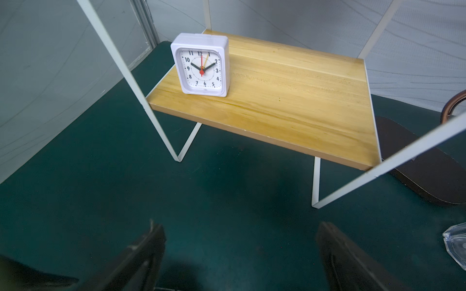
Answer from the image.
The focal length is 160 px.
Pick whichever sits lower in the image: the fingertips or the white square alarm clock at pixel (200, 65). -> The fingertips are lower in the image.
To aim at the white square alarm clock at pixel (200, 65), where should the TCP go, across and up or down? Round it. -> Jog 5 centimeters left and 8 centimeters up.
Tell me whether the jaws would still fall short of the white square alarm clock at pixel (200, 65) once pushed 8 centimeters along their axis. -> yep
